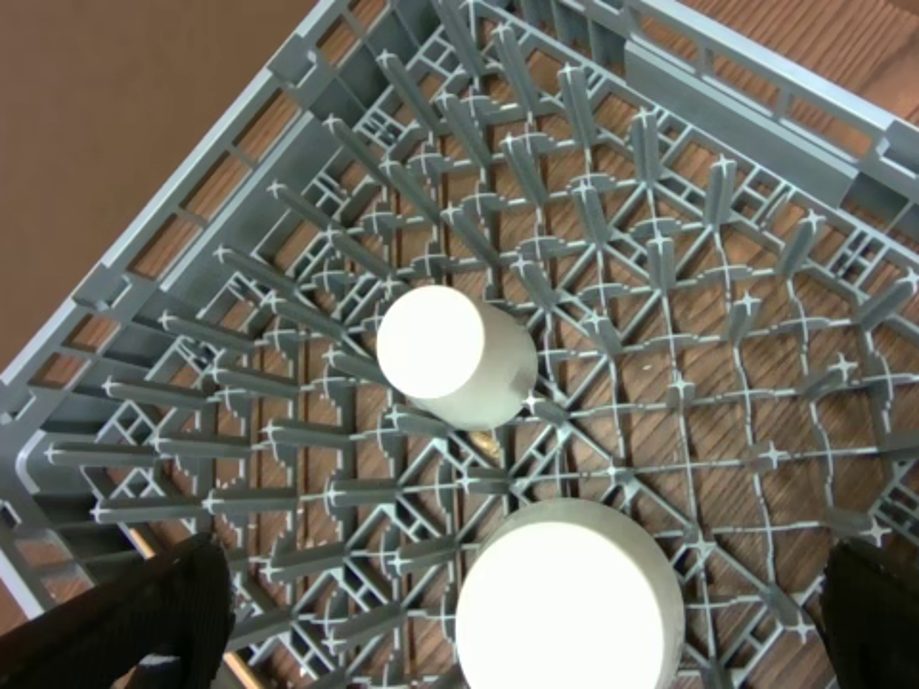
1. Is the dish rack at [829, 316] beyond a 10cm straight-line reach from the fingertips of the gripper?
yes
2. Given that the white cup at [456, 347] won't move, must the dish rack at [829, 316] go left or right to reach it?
left
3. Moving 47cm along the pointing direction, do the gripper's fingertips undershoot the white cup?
no
